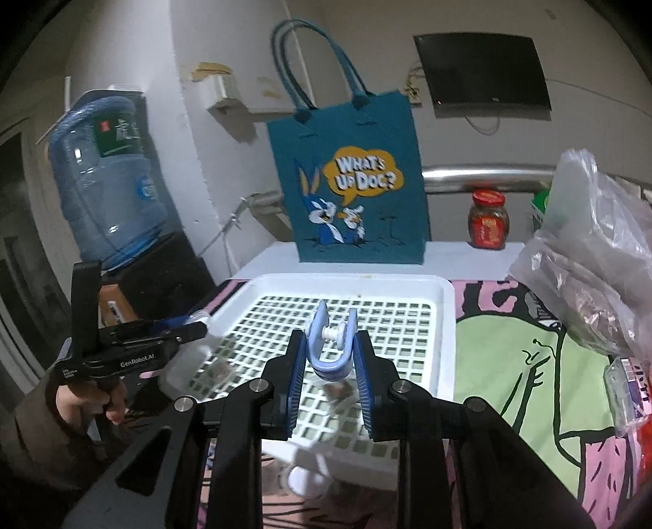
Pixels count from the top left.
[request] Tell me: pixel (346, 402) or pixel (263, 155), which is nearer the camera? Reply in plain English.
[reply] That would be pixel (346, 402).
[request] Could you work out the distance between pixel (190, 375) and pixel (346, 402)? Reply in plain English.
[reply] 22 centimetres
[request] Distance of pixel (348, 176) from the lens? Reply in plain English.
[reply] About 42 centimetres.
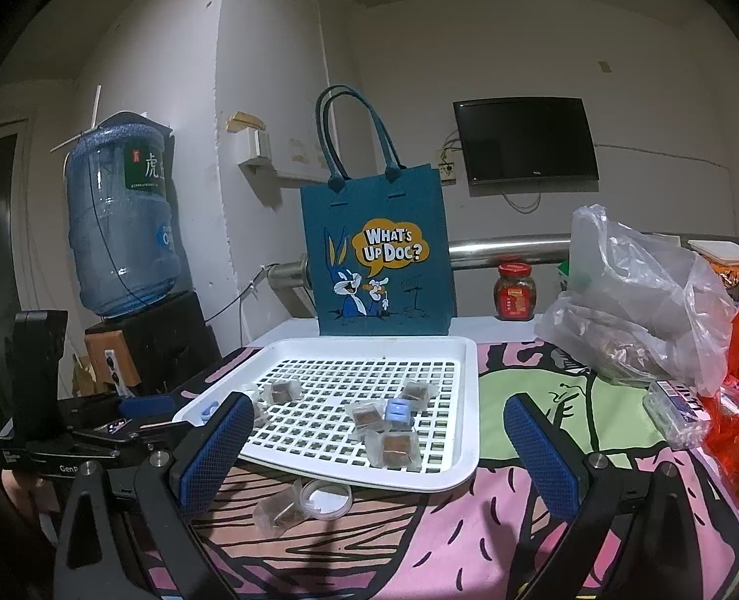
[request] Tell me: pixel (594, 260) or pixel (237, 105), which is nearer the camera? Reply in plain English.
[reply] That would be pixel (594, 260).
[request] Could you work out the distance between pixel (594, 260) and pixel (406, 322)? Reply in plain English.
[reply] 34 centimetres
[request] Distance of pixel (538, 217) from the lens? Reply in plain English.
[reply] About 141 centimetres.
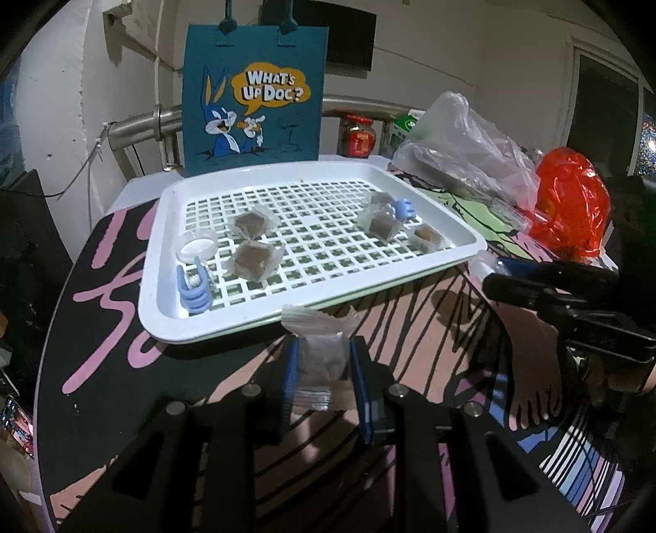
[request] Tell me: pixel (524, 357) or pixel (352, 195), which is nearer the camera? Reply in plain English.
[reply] That would be pixel (524, 357).
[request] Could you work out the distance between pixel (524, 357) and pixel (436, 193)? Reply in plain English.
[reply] 34 centimetres
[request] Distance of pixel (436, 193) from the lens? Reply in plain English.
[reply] About 42 centimetres.
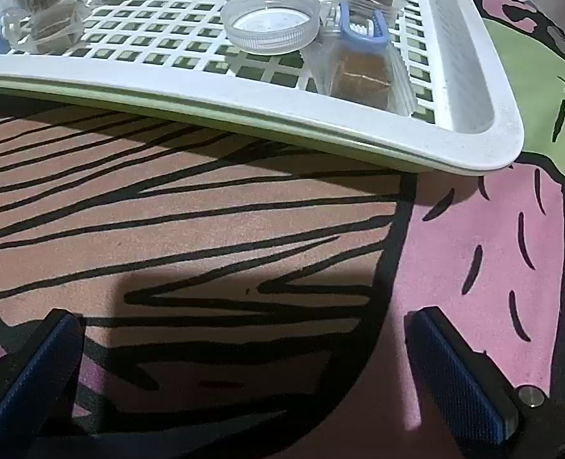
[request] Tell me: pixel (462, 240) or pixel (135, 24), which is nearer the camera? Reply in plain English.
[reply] That would be pixel (462, 240).
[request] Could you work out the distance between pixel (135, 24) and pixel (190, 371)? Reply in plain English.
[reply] 19 centimetres
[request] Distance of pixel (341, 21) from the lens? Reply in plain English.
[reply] About 16 centimetres.
